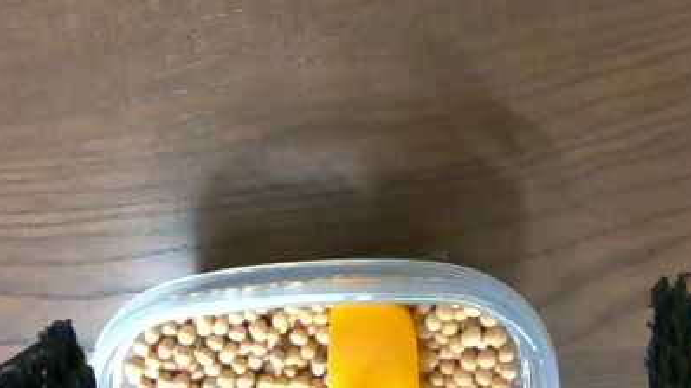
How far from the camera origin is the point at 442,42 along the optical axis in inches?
9.25

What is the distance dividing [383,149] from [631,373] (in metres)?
0.158

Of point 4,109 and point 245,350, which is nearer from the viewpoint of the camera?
point 245,350

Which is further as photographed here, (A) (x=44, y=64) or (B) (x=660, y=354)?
(A) (x=44, y=64)

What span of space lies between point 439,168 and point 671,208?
10.6 centimetres

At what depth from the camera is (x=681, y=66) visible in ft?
0.771

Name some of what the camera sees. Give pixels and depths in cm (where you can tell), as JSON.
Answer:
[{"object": "clear tub", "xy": [321, 272]}, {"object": "bright yellow scoop", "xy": [371, 375], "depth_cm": 19.0}, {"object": "tan beans", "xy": [217, 385], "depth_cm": 20.5}]

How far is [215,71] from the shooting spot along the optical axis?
24.0 cm

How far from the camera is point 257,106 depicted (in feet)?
0.797

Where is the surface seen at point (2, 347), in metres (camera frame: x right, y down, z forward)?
(-0.164, 0.073, 0.272)

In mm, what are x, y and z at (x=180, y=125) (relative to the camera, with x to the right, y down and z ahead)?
(-72, -30, 245)

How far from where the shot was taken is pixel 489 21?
0.233 metres

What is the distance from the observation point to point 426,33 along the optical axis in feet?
0.769

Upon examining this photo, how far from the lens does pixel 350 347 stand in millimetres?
193

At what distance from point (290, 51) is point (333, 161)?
0.169ft

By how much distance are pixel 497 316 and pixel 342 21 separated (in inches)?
5.22

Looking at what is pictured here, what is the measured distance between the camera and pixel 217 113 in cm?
24.4

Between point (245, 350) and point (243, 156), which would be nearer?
point (245, 350)
